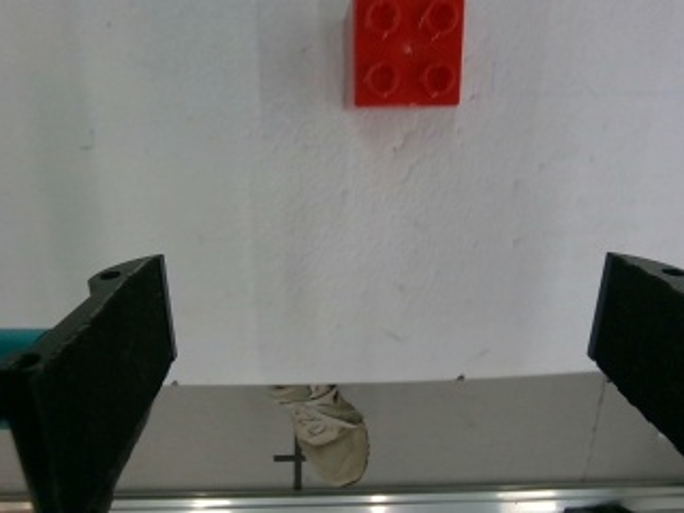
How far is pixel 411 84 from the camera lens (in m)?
0.134

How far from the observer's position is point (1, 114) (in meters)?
0.164

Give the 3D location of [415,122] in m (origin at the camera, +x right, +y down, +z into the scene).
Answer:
(0.028, -0.051, 0.178)

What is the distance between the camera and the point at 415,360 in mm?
209

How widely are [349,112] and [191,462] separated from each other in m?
0.808

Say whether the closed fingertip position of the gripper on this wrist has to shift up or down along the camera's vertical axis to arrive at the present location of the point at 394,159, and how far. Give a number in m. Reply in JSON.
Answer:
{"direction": "up", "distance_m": 0.046}

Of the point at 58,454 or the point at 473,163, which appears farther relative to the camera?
the point at 473,163

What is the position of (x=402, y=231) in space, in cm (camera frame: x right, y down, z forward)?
(2.5, -1.0, 19.0)

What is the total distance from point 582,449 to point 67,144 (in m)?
0.980

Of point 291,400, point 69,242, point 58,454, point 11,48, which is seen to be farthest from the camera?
point 291,400

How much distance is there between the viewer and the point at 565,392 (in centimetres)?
83.0

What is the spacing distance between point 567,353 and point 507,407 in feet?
2.231

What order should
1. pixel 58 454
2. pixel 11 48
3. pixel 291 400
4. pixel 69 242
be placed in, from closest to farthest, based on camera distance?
1. pixel 58 454
2. pixel 11 48
3. pixel 69 242
4. pixel 291 400

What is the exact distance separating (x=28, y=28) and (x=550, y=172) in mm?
200

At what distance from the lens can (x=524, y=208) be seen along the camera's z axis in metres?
0.192

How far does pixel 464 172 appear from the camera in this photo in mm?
185

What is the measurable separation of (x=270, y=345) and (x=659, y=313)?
0.489 feet

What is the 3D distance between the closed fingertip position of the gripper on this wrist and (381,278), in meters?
0.084

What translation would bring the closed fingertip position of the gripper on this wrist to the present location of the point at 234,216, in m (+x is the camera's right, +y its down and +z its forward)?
(-0.049, -0.024, 0.070)

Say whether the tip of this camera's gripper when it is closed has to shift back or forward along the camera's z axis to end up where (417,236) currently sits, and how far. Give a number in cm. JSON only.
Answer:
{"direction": "forward", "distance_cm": 7.9}

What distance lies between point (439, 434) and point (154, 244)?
2.525ft

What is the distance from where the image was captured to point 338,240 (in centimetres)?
18.9

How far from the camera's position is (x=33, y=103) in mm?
164

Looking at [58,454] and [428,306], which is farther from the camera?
[428,306]

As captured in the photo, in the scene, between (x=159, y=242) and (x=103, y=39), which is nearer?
(x=103, y=39)

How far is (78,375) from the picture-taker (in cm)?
6.6

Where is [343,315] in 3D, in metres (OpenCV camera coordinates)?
(0.000, 0.025, 0.199)
